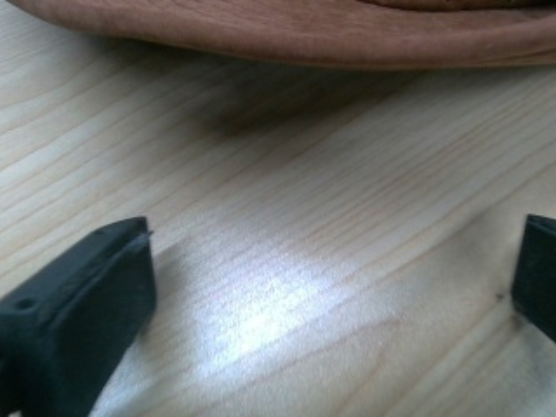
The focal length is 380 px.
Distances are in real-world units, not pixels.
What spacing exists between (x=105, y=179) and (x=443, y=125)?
112mm

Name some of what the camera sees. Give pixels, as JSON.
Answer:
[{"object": "hat brim", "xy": [343, 39]}]

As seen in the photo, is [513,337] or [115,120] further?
[115,120]

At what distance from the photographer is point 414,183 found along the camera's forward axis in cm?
11.6

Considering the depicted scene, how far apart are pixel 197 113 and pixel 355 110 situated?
54 mm

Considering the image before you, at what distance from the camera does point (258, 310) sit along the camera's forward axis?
10.3 centimetres

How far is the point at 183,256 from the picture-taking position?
0.362 ft

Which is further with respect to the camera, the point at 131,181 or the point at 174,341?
the point at 131,181

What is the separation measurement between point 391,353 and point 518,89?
102 mm

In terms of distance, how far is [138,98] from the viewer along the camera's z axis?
13.5cm

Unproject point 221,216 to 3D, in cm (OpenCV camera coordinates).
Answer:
(-1.7, 0.2, 11.5)

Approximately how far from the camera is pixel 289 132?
0.13 meters

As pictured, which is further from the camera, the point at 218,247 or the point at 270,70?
the point at 270,70

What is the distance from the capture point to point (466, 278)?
4.04 inches

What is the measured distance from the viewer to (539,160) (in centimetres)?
11.6

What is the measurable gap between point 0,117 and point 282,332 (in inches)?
4.82

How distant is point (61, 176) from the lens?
123 millimetres

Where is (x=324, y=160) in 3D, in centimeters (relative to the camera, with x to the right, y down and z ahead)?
(1.5, -1.5, 11.9)
